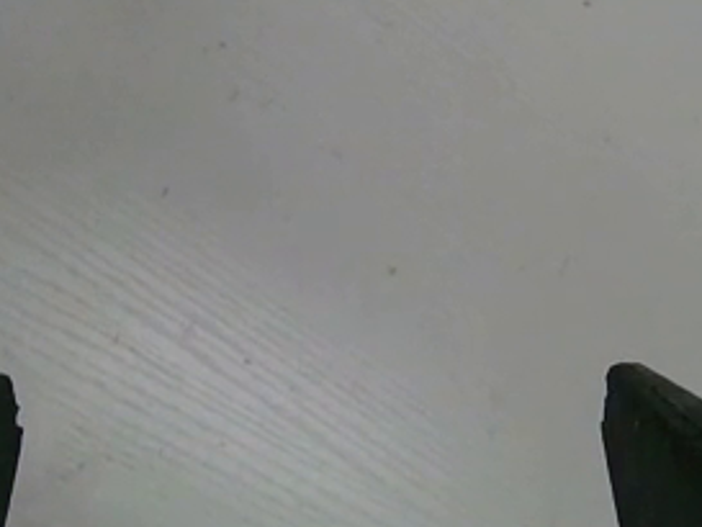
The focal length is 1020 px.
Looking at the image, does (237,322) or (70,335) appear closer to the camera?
(70,335)

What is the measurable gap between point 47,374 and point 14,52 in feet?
0.348

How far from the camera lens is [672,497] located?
11.8 centimetres

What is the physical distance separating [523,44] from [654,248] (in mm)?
100

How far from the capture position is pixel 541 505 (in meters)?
0.379

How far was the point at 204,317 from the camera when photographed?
34.1 centimetres

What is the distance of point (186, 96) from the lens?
353 mm

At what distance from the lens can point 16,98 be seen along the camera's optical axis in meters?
0.329

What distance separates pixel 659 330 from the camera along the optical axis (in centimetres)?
41.5

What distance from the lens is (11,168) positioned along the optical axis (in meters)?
0.325

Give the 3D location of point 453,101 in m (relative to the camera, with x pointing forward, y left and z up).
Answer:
(0.396, -0.040, 0.063)

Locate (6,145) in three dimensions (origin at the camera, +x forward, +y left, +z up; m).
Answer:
(0.326, 0.111, 0.038)

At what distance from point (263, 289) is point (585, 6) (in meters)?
0.192

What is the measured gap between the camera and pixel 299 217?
361mm

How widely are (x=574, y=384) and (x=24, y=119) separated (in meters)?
0.224

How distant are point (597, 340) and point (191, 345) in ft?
0.536

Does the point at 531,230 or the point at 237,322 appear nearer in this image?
the point at 237,322

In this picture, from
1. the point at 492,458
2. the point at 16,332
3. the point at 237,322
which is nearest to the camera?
the point at 16,332

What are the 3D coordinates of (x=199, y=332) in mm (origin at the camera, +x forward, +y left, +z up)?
(340, 51, -23)

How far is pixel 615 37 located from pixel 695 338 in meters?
0.132

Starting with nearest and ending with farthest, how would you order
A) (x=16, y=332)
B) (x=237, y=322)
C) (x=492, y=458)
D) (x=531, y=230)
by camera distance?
(x=16, y=332)
(x=237, y=322)
(x=492, y=458)
(x=531, y=230)

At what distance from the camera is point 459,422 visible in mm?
372

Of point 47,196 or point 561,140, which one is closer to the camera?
point 47,196
